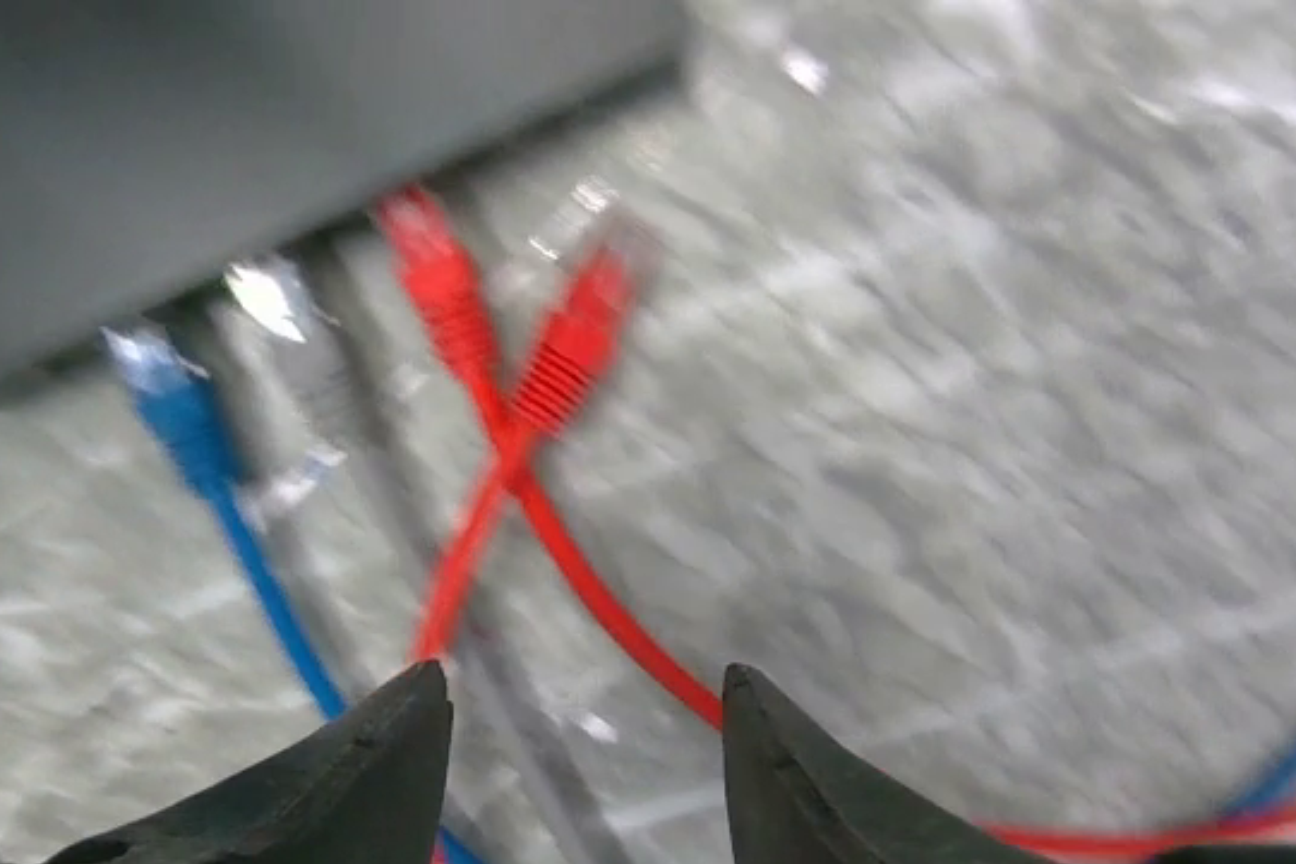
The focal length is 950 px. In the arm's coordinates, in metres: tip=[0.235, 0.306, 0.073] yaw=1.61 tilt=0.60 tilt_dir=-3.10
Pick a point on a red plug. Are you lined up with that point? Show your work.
Red plug: pixel (579, 337)
Spot straight below the gripper: (594, 592)
Offset right in the image ≈ -0.003 m
Offset up in the image ≈ 0.052 m
Image right, in the arm's axes = (cos(yaw), sin(yaw)) = (cos(1.61), sin(1.61)) = (-0.039, 0.999)
Image up, in the arm's axes = (-sin(yaw), cos(yaw)) = (-0.999, -0.039)
Move = offset right * image right + offset up * image up = -0.003 * (-0.039, 0.999) + 0.052 * (-0.999, -0.039) = (-0.052, -0.005) m
New position = tip + move = (0.235, 0.306) + (-0.052, -0.005) = (0.183, 0.301) m
Distance to move = sqrt((-0.052)^2 + (-0.005)^2) = 0.052 m
Lined up (within 0.02 m)? 0.052 >= 0.02, so no
